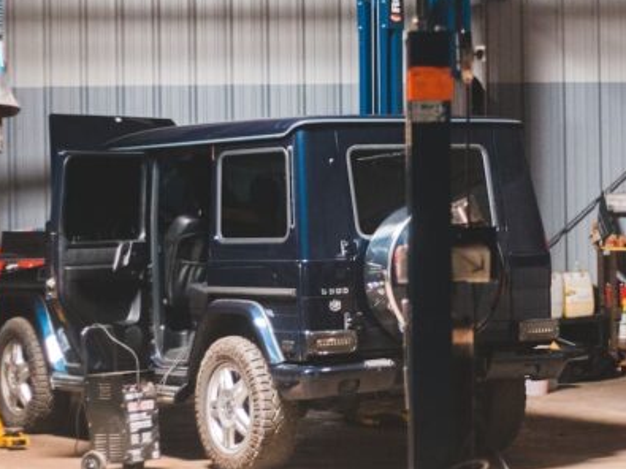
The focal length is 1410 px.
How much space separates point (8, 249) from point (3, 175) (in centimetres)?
216

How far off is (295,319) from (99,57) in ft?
29.7

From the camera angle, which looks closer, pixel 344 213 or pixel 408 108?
pixel 408 108

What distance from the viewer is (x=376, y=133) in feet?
26.8

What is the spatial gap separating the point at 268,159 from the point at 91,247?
6.15 feet

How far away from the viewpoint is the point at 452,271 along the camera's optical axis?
15.4 feet

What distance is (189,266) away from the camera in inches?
365

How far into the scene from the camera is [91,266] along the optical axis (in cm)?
955

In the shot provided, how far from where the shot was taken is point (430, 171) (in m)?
4.65

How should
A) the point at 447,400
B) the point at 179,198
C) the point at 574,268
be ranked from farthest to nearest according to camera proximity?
the point at 574,268 > the point at 179,198 > the point at 447,400

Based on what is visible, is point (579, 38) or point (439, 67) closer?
point (439, 67)

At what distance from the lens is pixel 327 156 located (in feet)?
26.1

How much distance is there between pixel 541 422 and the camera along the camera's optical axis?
10590 mm

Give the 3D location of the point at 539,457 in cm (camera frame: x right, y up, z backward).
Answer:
(146, -144, -896)

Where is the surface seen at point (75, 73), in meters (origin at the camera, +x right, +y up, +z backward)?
(-2.67, 1.82, -16.18)

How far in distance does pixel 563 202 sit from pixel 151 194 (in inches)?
309

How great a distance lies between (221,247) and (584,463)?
261 centimetres

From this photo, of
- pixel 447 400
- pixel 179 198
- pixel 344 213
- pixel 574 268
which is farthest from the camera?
pixel 574 268

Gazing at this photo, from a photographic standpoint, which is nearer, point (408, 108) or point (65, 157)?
point (408, 108)

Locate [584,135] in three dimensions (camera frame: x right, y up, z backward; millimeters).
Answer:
(3139, 1149, -16117)

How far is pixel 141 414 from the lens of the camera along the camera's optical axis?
28.0 feet

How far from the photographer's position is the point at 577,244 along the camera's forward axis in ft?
52.5

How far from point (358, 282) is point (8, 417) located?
12.3 feet
